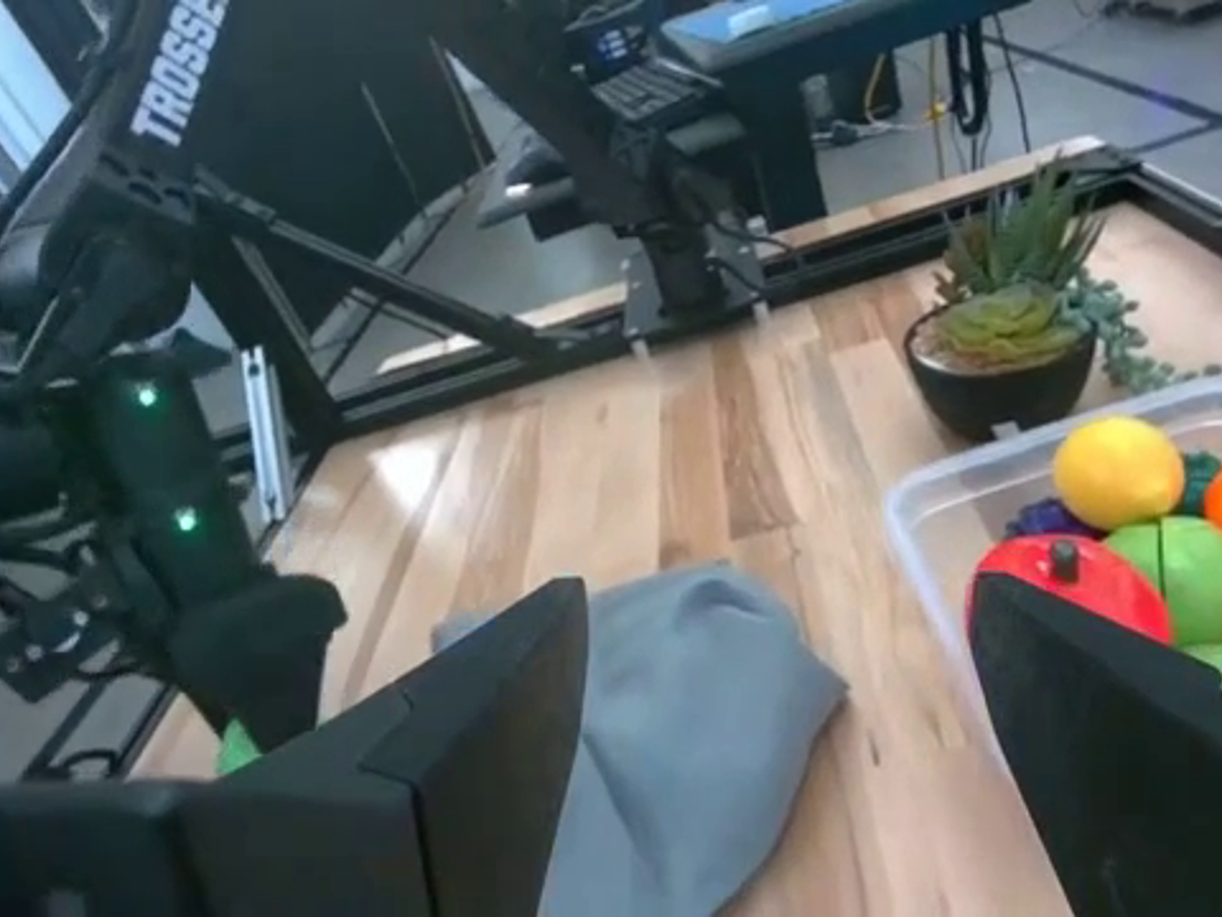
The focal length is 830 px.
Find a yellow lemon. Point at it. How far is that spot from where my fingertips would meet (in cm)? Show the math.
Where the fingertips would meet: at (783, 604), depth ≈ 10.9 cm
Yellow lemon: at (1116, 467), depth ≈ 30.1 cm
Forward = object depth − fingertip depth = 30.1 − 10.9 = 19.2 cm
Right of the fingertips ≈ 14.0 cm
Down from the fingertips ≈ -1.7 cm
Straight-line distance = √(forward² + right² + down²) = √(19.2² + 14.0² + (-1.7)²) = 23.8 cm
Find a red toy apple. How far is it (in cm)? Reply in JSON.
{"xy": [1065, 564], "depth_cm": 24.3}
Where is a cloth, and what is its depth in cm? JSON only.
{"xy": [714, 696], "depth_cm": 32.2}
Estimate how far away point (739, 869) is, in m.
0.293
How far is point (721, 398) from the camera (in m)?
0.606
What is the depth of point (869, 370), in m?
0.576
